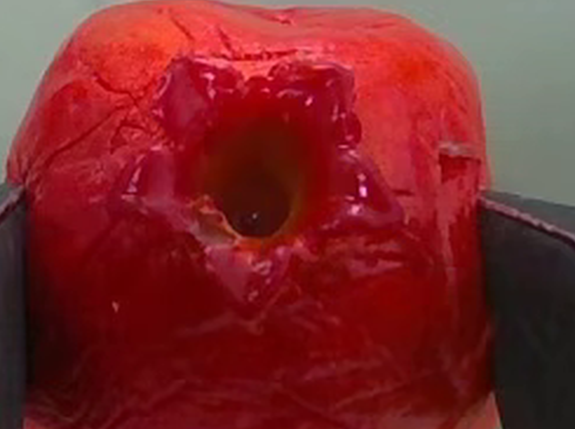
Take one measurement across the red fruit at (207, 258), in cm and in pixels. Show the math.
Real size ≈ 4.3 cm
Edge pixels: (29, 264), (477, 251)
Size in pixels = √((477 − 29)² + (264 − 251)²) = 448 px
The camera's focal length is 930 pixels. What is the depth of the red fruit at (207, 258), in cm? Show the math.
Distance = focal length × real size ÷ size in pixels = 930 × 4.3 ÷ 448 = 8.9 cm
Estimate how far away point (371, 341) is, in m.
0.082
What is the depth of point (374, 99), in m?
0.086
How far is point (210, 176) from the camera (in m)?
0.085
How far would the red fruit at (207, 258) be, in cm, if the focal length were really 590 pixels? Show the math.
Distance = focal length × real size ÷ size in pixels = 590 × 4.3 ÷ 448 = 5.7 cm
